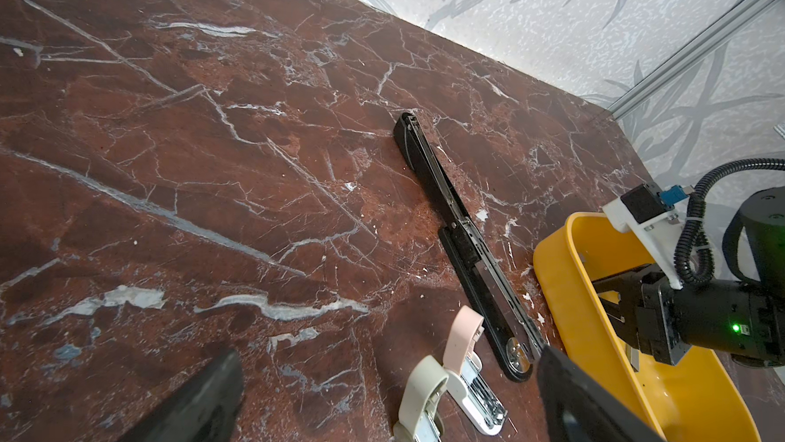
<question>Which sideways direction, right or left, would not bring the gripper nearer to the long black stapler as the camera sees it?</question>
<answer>left</answer>
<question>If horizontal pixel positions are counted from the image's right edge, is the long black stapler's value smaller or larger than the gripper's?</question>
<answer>smaller</answer>
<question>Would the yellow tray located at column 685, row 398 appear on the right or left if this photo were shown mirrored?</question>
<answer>left</answer>
